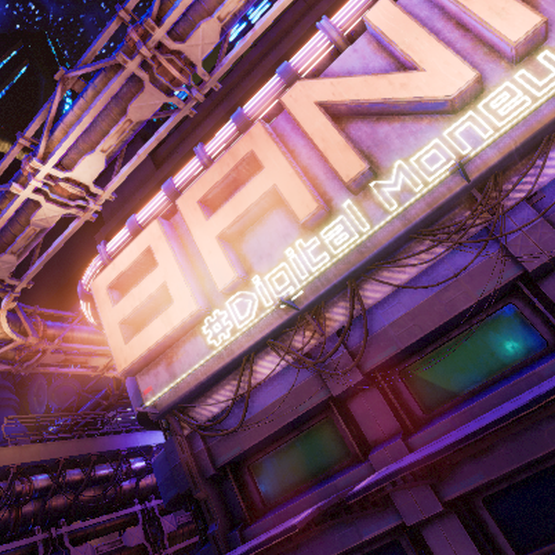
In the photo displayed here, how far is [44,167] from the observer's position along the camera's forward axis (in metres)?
12.3

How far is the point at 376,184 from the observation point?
1036cm

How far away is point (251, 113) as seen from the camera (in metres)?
13.0

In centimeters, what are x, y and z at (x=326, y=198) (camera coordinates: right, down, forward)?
(117, -195, 1092)

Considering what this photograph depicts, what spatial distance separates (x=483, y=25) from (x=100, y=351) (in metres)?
20.6

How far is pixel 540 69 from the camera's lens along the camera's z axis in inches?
360

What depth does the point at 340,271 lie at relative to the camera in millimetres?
10385

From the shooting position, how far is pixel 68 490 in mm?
16793

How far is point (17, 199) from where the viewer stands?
41.7 feet

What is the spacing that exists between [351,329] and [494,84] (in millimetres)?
6125

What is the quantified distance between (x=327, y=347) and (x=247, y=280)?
8.59ft

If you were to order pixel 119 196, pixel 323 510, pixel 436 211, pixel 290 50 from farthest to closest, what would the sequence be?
pixel 119 196
pixel 290 50
pixel 436 211
pixel 323 510

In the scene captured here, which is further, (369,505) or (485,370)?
(485,370)

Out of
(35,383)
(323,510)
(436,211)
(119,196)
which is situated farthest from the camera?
(35,383)

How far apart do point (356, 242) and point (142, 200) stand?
453 inches

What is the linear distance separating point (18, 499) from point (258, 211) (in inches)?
558

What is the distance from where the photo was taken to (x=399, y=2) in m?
11.0

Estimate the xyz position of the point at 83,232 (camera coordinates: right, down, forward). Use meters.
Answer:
(-34.95, -8.10, 76.89)

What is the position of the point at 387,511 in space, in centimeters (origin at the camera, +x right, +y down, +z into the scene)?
(236, 510, 986)

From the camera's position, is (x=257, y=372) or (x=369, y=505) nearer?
(x=369, y=505)

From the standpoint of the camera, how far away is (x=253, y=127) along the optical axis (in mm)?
11686

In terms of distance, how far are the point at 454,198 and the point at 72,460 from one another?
17294 millimetres

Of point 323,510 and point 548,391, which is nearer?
point 548,391
